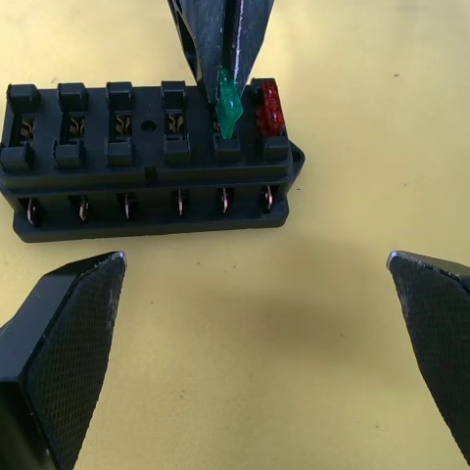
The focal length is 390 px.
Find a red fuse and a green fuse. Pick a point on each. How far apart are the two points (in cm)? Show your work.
Red fuse: pixel (270, 115), depth ≈ 12.4 cm
Green fuse: pixel (228, 108), depth ≈ 11.3 cm
Offset across the image ≈ 1.4 cm
Depth offset = 12.4 − 11.3 = 1.1 cm
Total distance = √(offset across the image² + depth offset²) = √(1.4² + 1.1²) = 1.8 cm
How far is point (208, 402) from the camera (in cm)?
11.6
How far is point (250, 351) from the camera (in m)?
0.12
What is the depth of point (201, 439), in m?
0.11
